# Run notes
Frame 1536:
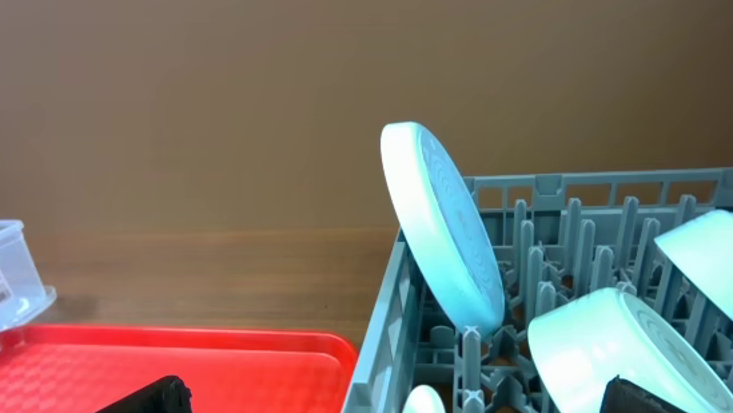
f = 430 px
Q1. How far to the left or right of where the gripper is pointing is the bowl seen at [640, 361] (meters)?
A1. 0.11 metres to the right.

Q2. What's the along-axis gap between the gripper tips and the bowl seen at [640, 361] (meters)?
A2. 0.08 metres.

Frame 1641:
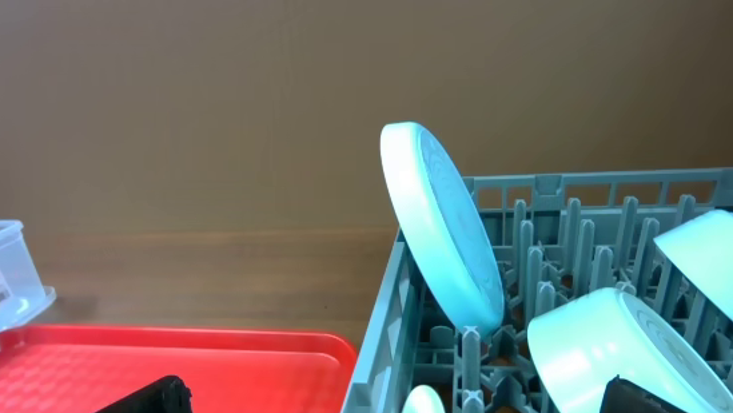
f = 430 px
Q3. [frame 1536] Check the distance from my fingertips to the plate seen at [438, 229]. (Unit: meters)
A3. 0.18 metres.

